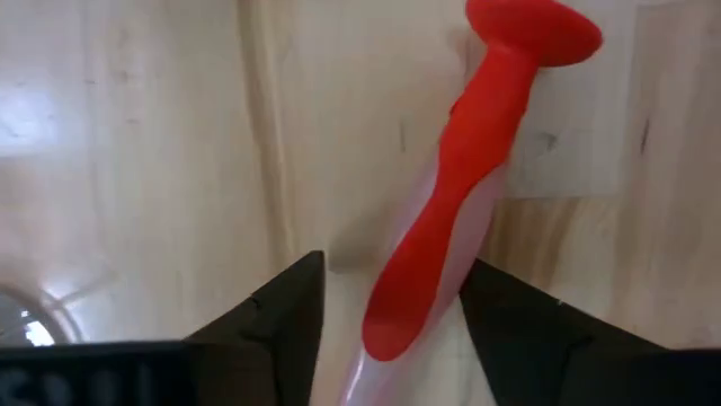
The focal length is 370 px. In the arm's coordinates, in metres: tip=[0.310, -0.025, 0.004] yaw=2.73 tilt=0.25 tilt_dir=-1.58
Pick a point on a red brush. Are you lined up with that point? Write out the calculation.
Red brush: at (452, 214)
Spot straight below the gripper: (397, 270)
Gap right in the picture: about 0.011 m
Gap up in the picture: about 0.021 m
Picture right, in the arm's axes = (cos(yaw), sin(yaw)) = (cos(2.73), sin(2.73)) = (-0.916, 0.400)
Picture up, in the arm's axes = (-sin(yaw), cos(yaw)) = (-0.400, -0.916)
Move = gap right * picture right + gap up * picture up = 0.011 * (-0.916, 0.400) + 0.021 * (-0.400, -0.916) = (-0.018, -0.015) m
Target = tip + move = (0.310, -0.025) + (-0.018, -0.015) = (0.292, -0.040) m
Length of the move = sqrt((-0.018)^2 + (-0.015)^2) = 0.023 m
Lined up (within 0.02 m)? 0.023 >= 0.02, so no
